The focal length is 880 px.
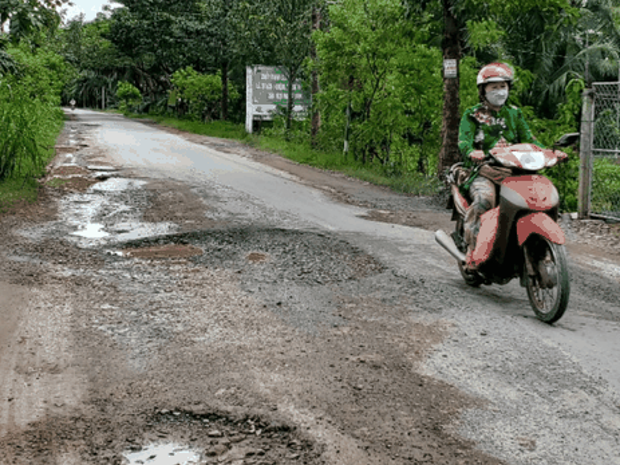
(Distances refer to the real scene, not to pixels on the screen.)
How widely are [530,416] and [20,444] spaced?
2376mm

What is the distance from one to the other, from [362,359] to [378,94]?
13.8 m

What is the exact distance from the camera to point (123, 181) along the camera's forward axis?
1466cm

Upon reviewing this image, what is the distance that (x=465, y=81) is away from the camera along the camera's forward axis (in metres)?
15.8

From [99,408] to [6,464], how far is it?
71 centimetres

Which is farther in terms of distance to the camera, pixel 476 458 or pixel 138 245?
pixel 138 245

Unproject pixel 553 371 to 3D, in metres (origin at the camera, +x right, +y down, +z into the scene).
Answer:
(1.40, 0.80, 4.94)

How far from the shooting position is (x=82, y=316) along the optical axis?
20.1 feet

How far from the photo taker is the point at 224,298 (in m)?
6.64

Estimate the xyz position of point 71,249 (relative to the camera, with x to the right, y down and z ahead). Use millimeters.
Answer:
(-2268, 170, 8619)

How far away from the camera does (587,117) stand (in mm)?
11253

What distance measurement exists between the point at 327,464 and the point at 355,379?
3.56ft

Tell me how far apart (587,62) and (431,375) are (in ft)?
91.0

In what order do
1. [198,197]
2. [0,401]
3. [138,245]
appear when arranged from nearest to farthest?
1. [0,401]
2. [138,245]
3. [198,197]

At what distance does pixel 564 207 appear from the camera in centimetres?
1231

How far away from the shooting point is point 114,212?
11.2 m

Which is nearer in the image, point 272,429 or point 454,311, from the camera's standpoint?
point 272,429

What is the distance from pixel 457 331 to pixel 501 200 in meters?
1.10

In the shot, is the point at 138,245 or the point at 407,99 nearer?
the point at 138,245

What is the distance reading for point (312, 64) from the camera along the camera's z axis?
2046cm

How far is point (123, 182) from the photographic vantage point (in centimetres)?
1446

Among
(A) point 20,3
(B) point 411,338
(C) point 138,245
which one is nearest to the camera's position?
(B) point 411,338

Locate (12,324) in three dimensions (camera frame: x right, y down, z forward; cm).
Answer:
(-194, 61, 592)
